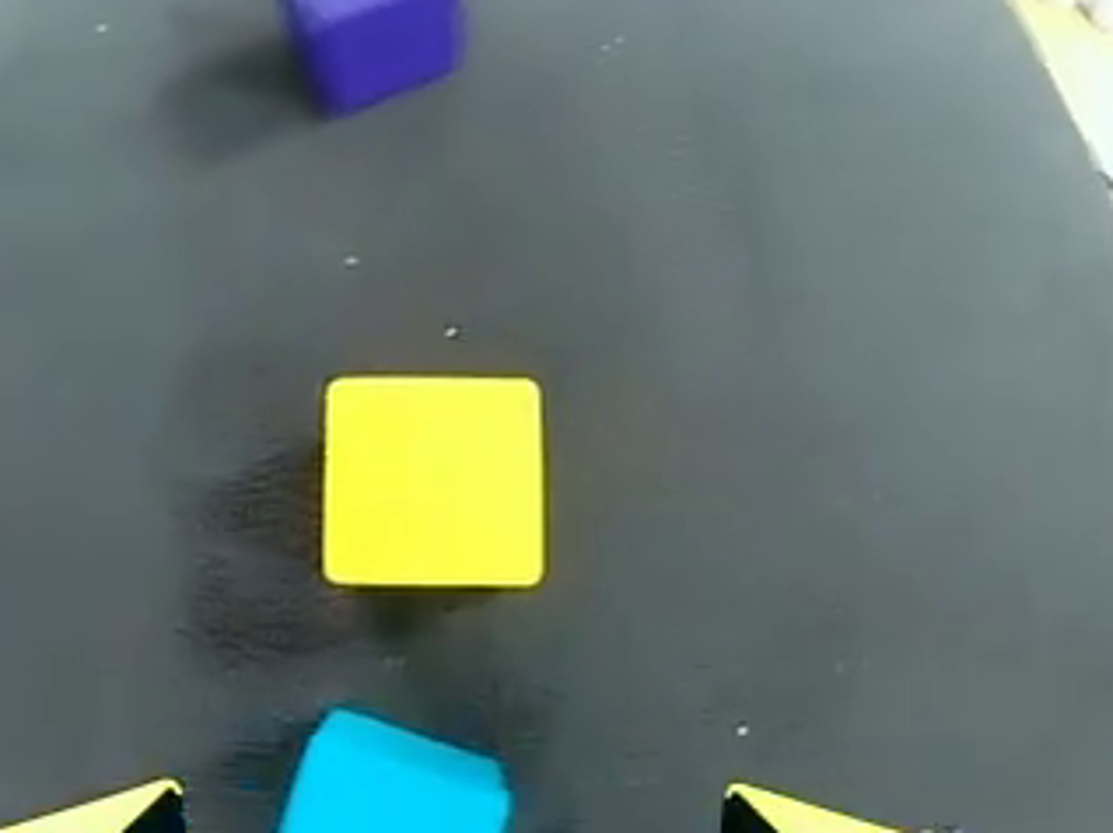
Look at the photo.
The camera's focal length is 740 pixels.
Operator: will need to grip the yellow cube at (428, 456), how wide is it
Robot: ~3.0 cm
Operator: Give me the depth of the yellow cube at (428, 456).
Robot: ~10.2 cm
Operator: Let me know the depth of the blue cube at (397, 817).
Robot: ~9.9 cm
